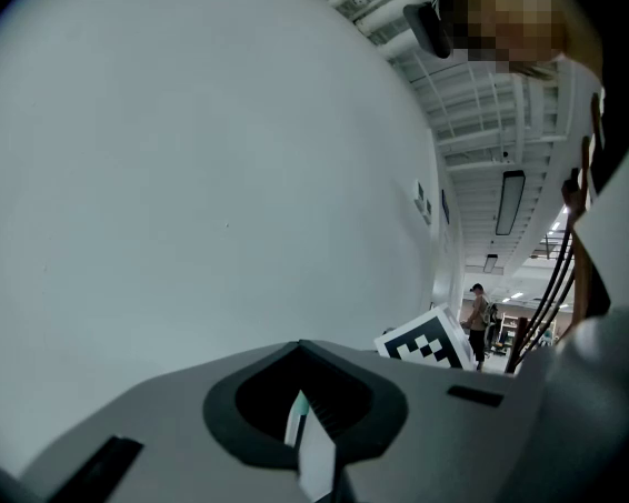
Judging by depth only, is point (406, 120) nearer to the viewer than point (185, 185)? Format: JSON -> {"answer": false}
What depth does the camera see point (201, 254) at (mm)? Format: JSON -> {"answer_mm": 135}
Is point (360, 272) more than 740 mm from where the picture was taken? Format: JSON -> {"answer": false}
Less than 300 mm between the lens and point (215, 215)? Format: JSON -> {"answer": true}
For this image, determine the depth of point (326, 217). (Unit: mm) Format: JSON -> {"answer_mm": 242}
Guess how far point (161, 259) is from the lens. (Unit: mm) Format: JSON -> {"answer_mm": 111}
